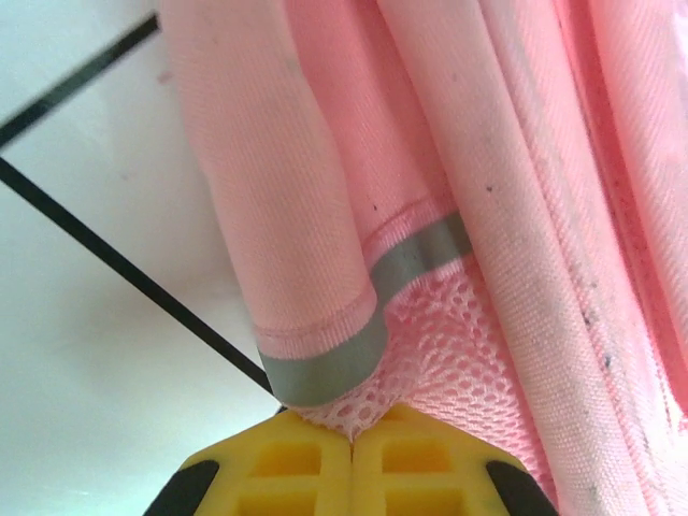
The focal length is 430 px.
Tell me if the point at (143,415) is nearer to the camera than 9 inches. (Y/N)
Y
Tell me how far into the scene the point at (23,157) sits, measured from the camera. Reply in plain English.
3.7 inches or so.
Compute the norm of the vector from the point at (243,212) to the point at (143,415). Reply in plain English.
I get 2.7 inches.
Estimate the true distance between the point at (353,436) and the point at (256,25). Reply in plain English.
2.7 inches
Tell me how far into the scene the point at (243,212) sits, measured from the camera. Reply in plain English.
That's 2.8 inches.
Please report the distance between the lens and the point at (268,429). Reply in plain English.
Its depth is about 2.9 inches.
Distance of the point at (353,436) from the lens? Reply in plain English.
The depth is 2.8 inches.
